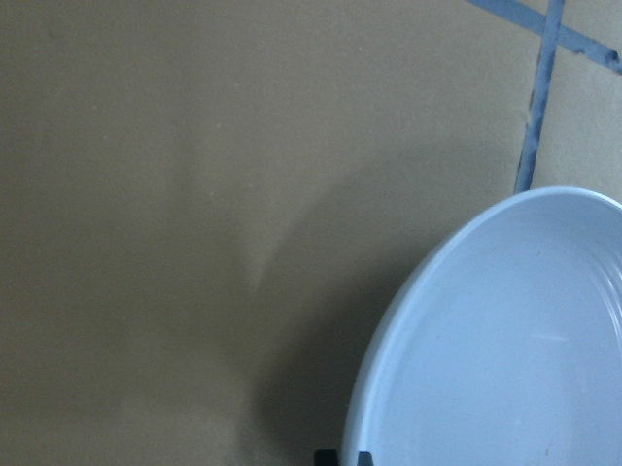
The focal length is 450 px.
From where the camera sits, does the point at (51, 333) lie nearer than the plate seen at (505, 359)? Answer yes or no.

Yes

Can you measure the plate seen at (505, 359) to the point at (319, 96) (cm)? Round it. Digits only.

14

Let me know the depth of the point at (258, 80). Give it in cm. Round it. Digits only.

16

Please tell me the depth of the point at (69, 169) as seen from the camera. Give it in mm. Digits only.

136

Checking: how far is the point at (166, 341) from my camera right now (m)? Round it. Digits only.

0.15

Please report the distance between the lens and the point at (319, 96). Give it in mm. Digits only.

166

